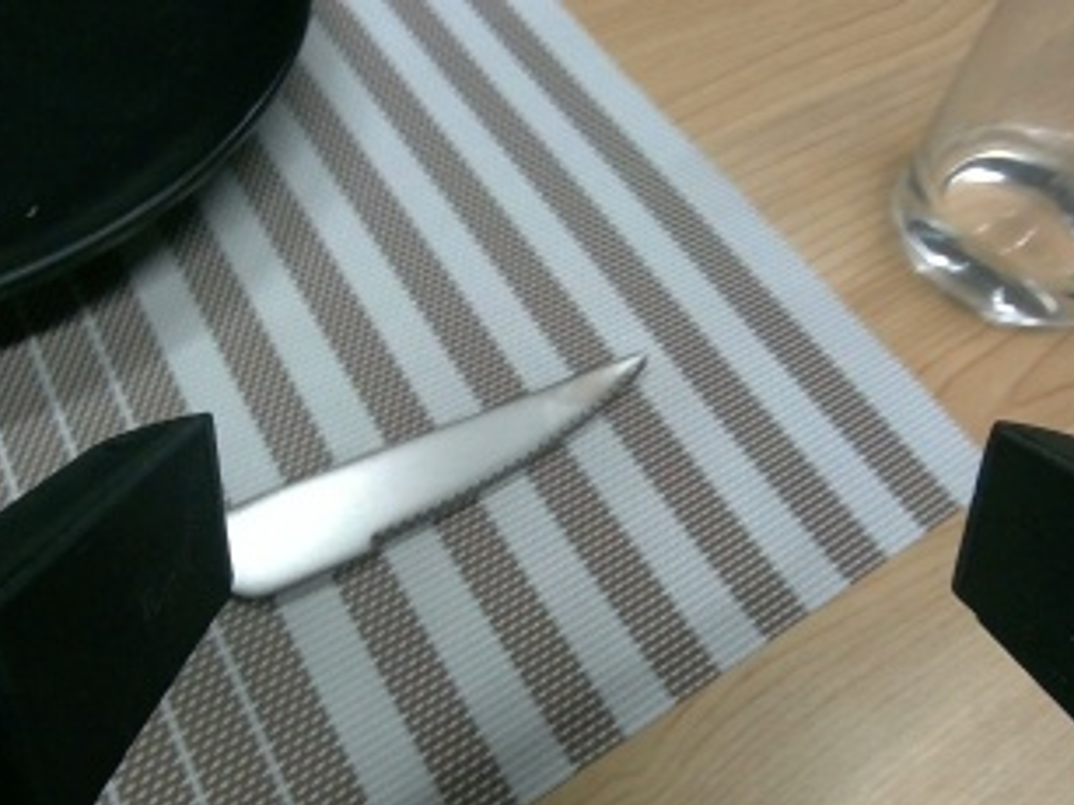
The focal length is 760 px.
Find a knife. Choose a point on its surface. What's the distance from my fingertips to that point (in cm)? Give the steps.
Where the fingertips would meet: pixel (586, 471), depth ~ 11.4 cm
Knife: pixel (323, 519), depth ~ 15.2 cm
Ahead = object depth - fingertip depth = 15.2 - 11.4 = 3.8 cm
Right of the fingertips ~ -4.9 cm
Down from the fingertips ~ 1.2 cm
Total distance = sqrt(ahead**2 + right**2 + down**2) = sqrt(3.8**2 + (-4.9)**2 + 1.2**2) = 6.3 cm
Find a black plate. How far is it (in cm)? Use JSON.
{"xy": [5, 127], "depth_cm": 19.5}
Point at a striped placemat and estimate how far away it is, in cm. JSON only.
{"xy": [467, 232], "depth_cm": 19.5}
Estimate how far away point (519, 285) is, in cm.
18.8
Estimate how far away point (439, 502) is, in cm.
15.6
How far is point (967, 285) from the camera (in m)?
0.189
